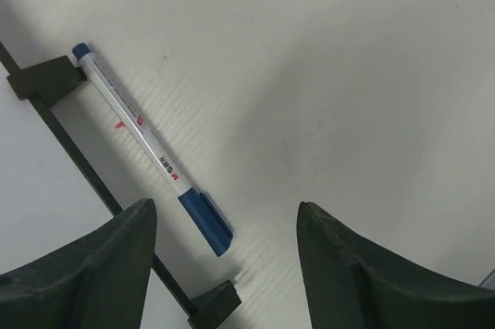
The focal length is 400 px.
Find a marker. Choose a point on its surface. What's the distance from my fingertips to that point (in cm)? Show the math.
Where the fingertips would meet: at (224, 206), depth ≈ 14.9 cm
Marker: at (199, 206), depth ≈ 23.2 cm
Forward = object depth − fingertip depth = 23.2 − 14.9 = 8.3 cm
Right of the fingertips ≈ -1.6 cm
Down from the fingertips ≈ 1.0 cm
Straight-line distance = √(forward² + right² + down²) = √(8.3² + (-1.6)² + 1.0²) = 8.5 cm
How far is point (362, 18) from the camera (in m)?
0.223
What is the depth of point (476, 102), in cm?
22.8
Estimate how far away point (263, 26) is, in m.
0.224
